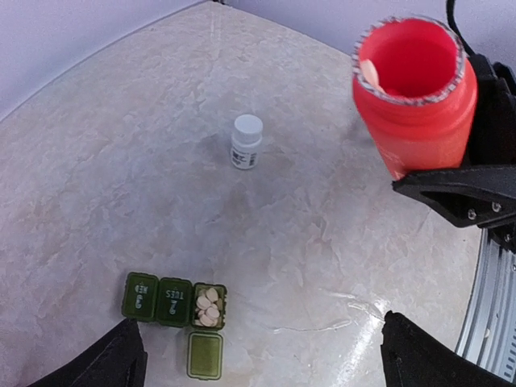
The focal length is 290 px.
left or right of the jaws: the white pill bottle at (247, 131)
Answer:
Left.
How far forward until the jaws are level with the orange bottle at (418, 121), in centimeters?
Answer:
2.6 centimeters.
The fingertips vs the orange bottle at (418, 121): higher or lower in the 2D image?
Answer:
Lower.
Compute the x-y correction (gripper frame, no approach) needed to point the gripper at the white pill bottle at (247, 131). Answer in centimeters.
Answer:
Left: 1.1 centimeters and up: 2.0 centimeters.
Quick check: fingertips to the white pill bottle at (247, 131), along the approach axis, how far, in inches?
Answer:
8.6 inches.
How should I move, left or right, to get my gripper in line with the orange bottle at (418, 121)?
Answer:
Right.
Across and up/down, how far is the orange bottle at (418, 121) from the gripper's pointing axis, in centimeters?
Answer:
Right: 5.4 centimeters and up: 7.2 centimeters.
